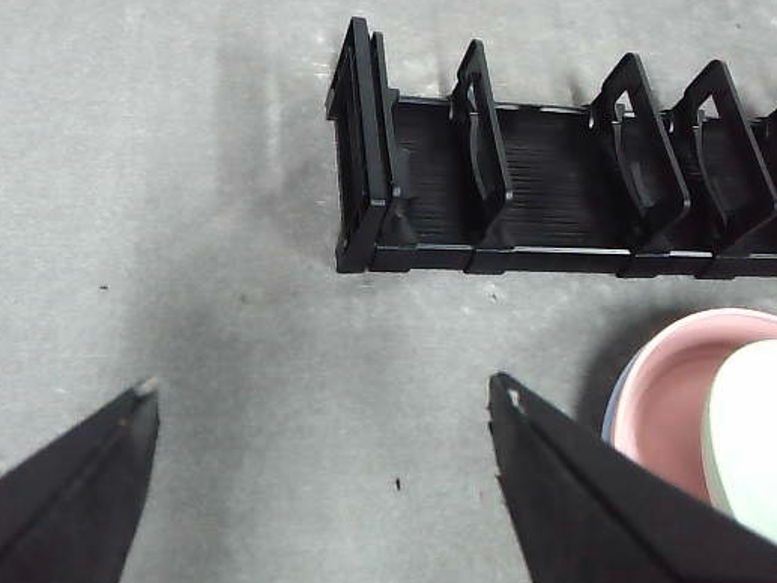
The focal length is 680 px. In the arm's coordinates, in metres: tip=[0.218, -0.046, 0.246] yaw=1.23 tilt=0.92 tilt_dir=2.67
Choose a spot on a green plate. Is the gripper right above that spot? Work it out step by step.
Green plate: at (759, 445)
Where the gripper would land: (247, 557)
Gap right in the image ≈ 0.236 m
Gap up in the image ≈ 0.046 m
Image right, in the arm's axes = (cos(yaw), sin(yaw)) = (cos(1.23), sin(1.23)) = (0.334, 0.942)
Image up, in the arm's axes = (-sin(yaw), cos(yaw)) = (-0.942, 0.334)
Move = gap right × image right + gap up × image up = 0.236 × (0.334, 0.942) + 0.046 × (-0.942, 0.334) = (0.035, 0.238) m
New position = tip + move = (0.218, -0.046) + (0.035, 0.238) = (0.253, 0.192) m
Distance to move = √(0.035² + 0.238²) = 0.241 m
Lined up (within 0.02 m)? 0.241 ≥ 0.02, so no
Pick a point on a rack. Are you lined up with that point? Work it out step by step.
Rack: at (556, 179)
Where the gripper would land: (247, 557)
Gap right in the image ≈ 0.183 m
Gap up in the image ≈ 0.220 m
Image right, in the arm's axes = (cos(yaw), sin(yaw)) = (cos(1.23), sin(1.23)) = (0.334, 0.942)
Image up, in the arm's axes = (-sin(yaw), cos(yaw)) = (-0.942, 0.334)
Move = gap right × image right + gap up × image up = 0.183 × (0.334, 0.942) + 0.220 × (-0.942, 0.334) = (-0.146, 0.246) m
New position = tip + move = (0.218, -0.046) + (-0.146, 0.246) = (0.072, 0.200) m
Distance to move = √((-0.146)² + 0.246²) = 0.286 m
Lined up (within 0.02 m)? 0.286 ≥ 0.02, so no
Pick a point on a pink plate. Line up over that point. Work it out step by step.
Pink plate: at (690, 391)
Where the gripper would land: (247, 557)
Gap right in the image ≈ 0.236 m
Gap up in the image ≈ 0.085 m
Image right, in the arm's axes = (cos(yaw), sin(yaw)) = (cos(1.23), sin(1.23)) = (0.334, 0.942)
Image up, in the arm's axes = (-sin(yaw), cos(yaw)) = (-0.942, 0.334)
Move = gap right × image right + gap up × image up = 0.236 × (0.334, 0.942) + 0.085 × (-0.942, 0.334) = (-0.001, 0.251) m
New position = tip + move = (0.218, -0.046) + (-0.001, 0.251) = (0.217, 0.205) m
Distance to move = √((-0.001)² + 0.251²) = 0.251 m
Lined up before the move (within 0.02 m)? 0.251 ≥ 0.02, so no
